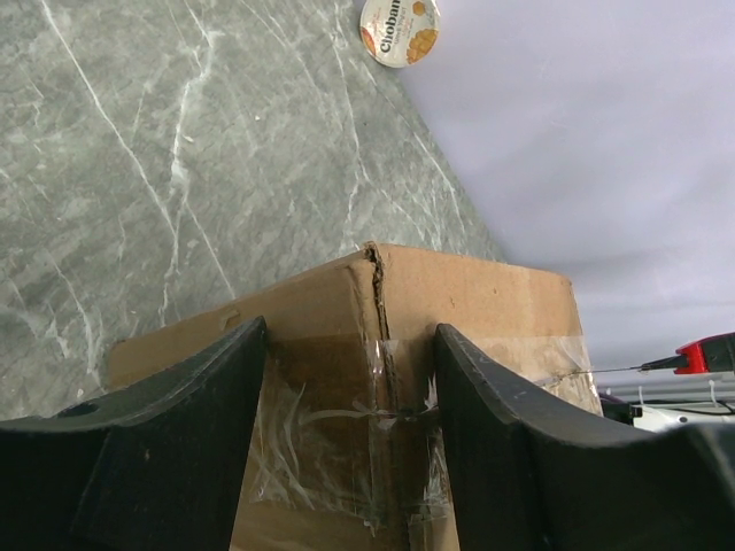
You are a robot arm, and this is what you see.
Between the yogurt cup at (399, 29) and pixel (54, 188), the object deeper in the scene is the yogurt cup at (399, 29).
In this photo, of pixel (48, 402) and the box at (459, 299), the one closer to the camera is the box at (459, 299).
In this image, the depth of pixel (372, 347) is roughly 121 mm.
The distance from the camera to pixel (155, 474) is 73 mm.
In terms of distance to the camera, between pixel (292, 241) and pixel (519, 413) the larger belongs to pixel (292, 241).
